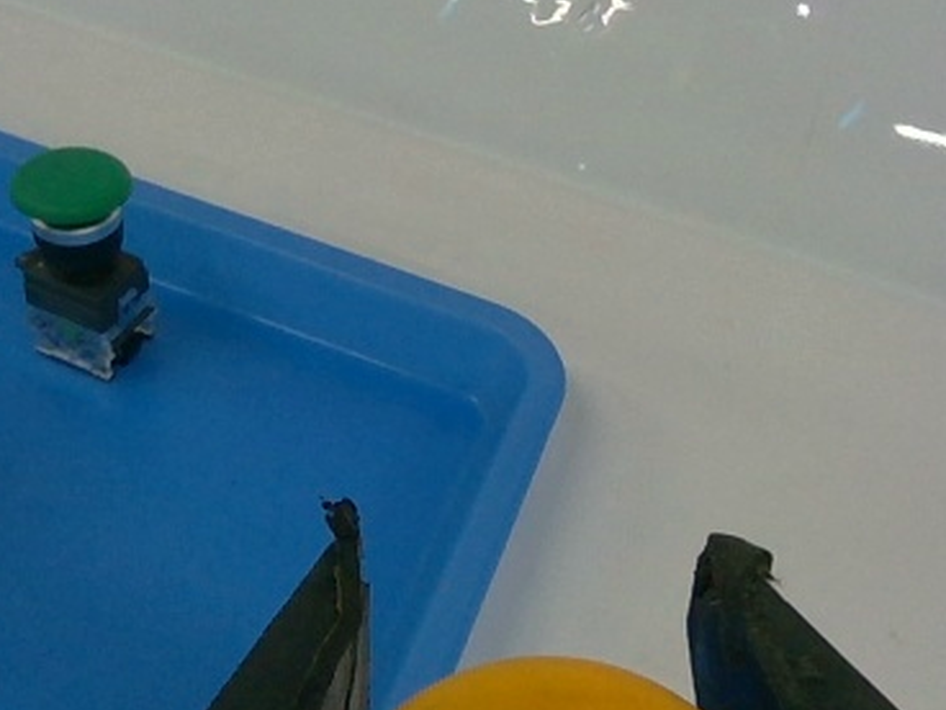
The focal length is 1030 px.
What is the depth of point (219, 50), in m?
0.55
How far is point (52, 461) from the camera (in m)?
0.34
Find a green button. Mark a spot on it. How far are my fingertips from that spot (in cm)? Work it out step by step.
Where the fingertips would meet: pixel (525, 577), depth ≈ 10.1 cm
Green button: pixel (70, 189), depth ≈ 32.5 cm
Forward = object depth - fingertip depth = 32.5 - 10.1 = 22.4 cm
Right of the fingertips ≈ -12.4 cm
Down from the fingertips ≈ -7.2 cm
Distance = √(forward² + right² + down²) = √(22.4² + (-12.4)² + (-7.2)²) = 26.6 cm
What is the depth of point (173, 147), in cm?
48.7
